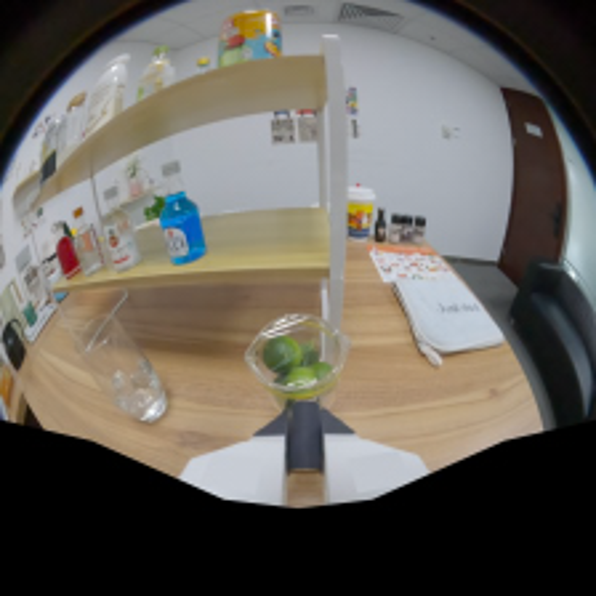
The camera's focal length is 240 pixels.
1. Work out how far point (360, 400) is from the camera's viewpoint. Report lengths in centimetres. Roughly is fine.
25 centimeters
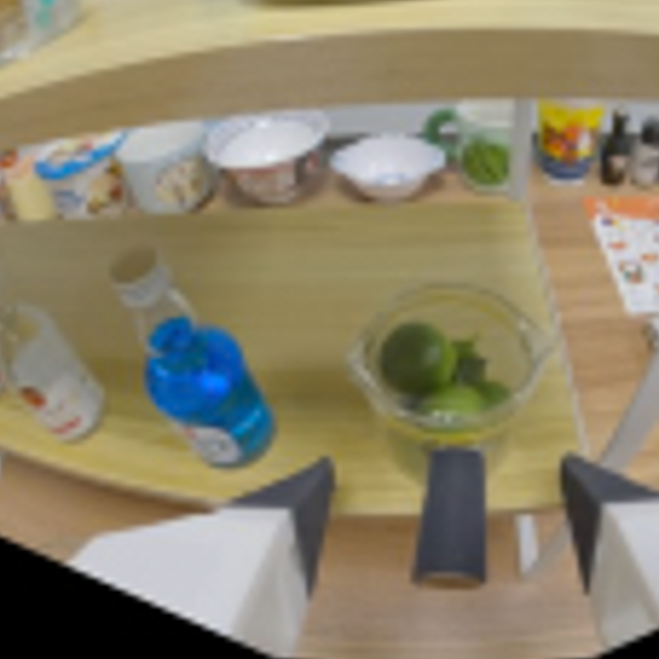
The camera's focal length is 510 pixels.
2. Work out how far point (586, 112) is from the camera's viewpoint. Report lengths in centimetres. Roughly is fine.
46 centimeters
